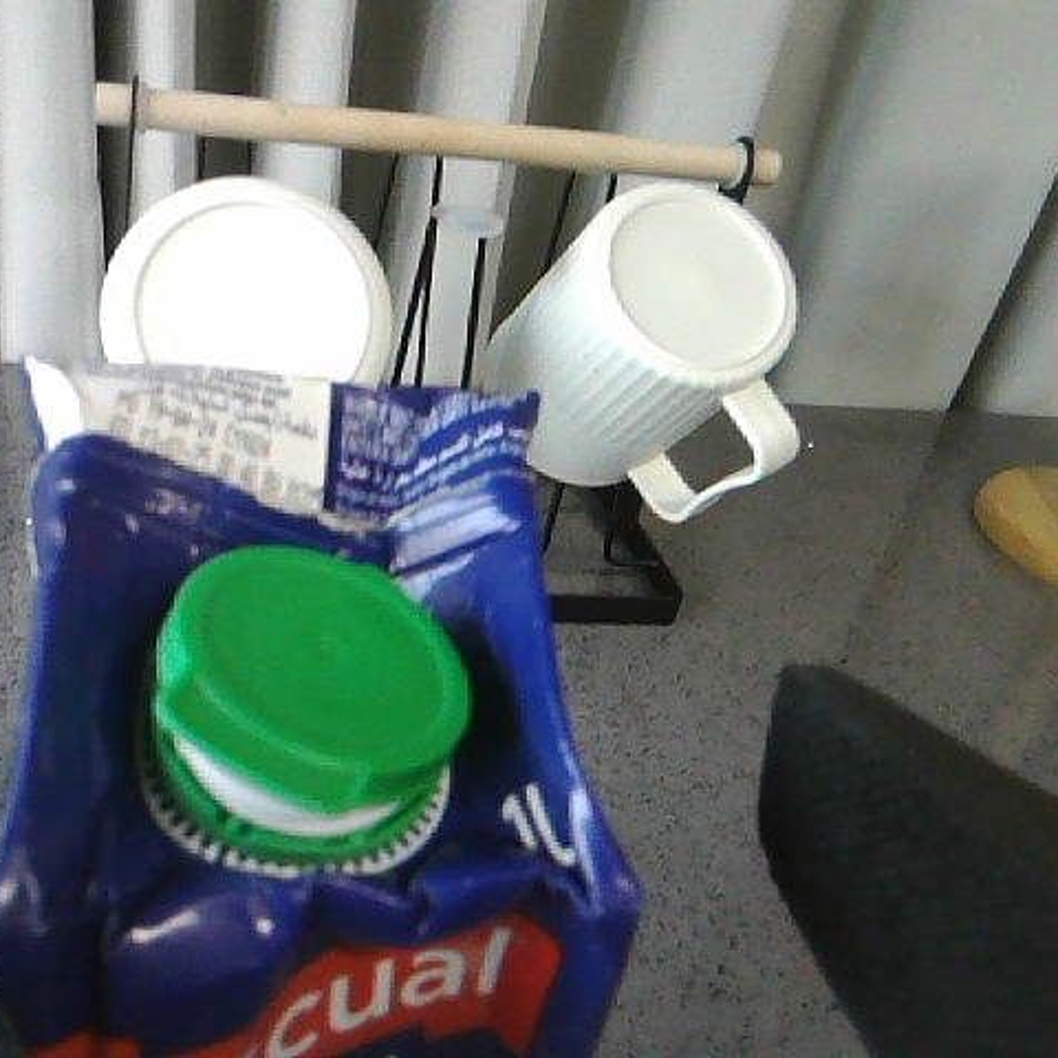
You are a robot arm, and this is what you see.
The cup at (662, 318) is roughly 3.9 inches across.
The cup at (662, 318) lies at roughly 13.5 inches from the camera.
